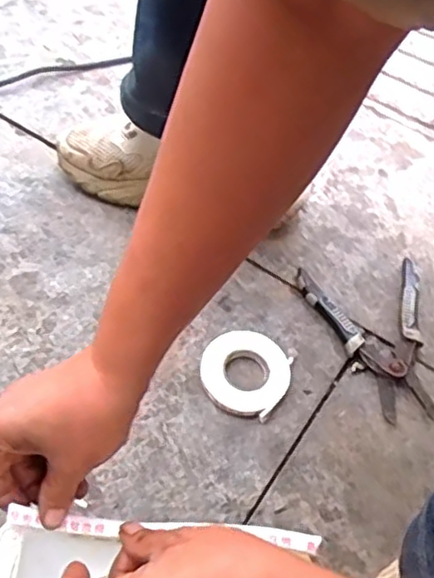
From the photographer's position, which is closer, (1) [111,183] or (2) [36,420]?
(2) [36,420]

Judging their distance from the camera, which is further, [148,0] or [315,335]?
[315,335]

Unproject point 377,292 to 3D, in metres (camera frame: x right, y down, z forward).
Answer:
(0.160, 0.004, 0.659)

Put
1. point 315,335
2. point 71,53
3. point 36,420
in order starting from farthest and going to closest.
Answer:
point 71,53
point 315,335
point 36,420

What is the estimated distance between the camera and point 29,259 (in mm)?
642

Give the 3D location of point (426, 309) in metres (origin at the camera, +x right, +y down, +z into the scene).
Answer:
(0.206, 0.020, 0.652)

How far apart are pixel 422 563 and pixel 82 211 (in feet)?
1.508

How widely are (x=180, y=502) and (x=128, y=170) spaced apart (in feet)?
1.078

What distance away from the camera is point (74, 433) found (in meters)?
0.346

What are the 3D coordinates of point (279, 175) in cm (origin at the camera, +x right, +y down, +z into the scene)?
(3.0, -5.5, 31.8)

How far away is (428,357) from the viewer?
61.6 cm

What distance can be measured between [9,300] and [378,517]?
1.242ft

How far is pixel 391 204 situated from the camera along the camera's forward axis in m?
0.724

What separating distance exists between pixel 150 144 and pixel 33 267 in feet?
0.554

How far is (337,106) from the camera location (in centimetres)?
31.1

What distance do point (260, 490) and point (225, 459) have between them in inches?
1.46

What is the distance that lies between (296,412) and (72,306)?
22.9cm

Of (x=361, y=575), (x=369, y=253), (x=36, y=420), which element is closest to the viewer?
(x=36, y=420)

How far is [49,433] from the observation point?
1.142 feet

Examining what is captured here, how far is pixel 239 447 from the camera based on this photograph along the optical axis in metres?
0.549

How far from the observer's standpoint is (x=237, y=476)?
1.755ft

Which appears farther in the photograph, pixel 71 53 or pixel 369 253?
pixel 71 53

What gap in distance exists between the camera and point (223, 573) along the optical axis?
12.27 inches
